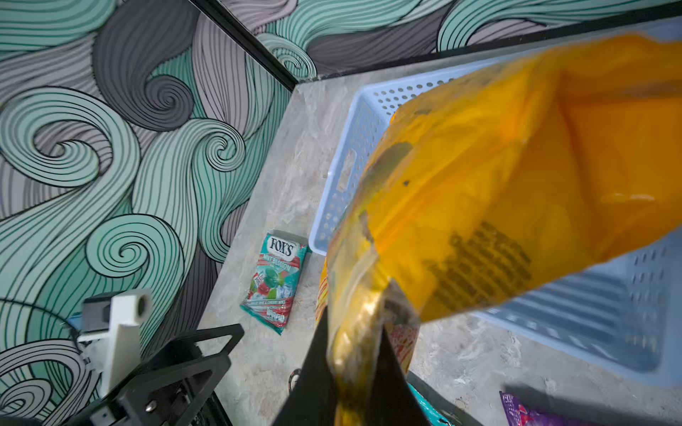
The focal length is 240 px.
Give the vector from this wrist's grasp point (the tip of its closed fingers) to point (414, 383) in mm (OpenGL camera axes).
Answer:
(82, -142, -191)

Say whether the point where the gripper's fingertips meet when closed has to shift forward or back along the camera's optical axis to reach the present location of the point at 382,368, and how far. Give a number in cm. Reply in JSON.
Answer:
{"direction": "back", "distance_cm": 3.1}

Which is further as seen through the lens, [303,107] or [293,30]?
[303,107]

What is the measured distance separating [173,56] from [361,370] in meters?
0.703

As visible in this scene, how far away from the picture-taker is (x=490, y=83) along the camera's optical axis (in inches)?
2.75

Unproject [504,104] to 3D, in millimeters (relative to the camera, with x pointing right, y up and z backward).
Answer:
(43, 26, -63)

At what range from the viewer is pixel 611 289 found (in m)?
0.220

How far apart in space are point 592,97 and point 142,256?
737 millimetres

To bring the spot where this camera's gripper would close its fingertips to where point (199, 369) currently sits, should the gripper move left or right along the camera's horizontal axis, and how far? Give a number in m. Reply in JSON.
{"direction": "left", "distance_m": 0.146}

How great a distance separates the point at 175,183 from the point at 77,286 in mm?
264

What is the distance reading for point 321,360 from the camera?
0.066 meters

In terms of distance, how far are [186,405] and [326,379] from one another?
0.262m

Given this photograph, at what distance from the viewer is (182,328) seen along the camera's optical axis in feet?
2.145

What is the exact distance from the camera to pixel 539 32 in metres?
0.346

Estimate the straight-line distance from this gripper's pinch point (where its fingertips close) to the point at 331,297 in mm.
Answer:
34

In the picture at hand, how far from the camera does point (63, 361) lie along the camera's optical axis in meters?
0.484

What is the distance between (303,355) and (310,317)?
0.181ft

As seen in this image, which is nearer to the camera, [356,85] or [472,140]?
[472,140]

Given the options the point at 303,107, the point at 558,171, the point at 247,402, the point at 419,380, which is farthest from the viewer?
the point at 303,107

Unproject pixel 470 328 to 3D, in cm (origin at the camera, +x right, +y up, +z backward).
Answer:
(14.7, -12.5, -27.2)

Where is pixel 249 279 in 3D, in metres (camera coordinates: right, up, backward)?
(-0.205, -0.143, -0.533)

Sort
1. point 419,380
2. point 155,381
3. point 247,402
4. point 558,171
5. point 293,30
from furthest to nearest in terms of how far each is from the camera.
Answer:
point 293,30 → point 247,402 → point 419,380 → point 155,381 → point 558,171

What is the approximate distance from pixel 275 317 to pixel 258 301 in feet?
0.189

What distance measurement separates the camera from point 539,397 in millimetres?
223

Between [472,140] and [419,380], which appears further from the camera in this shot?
[419,380]

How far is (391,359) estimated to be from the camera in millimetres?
66

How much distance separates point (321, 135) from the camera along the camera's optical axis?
0.561m
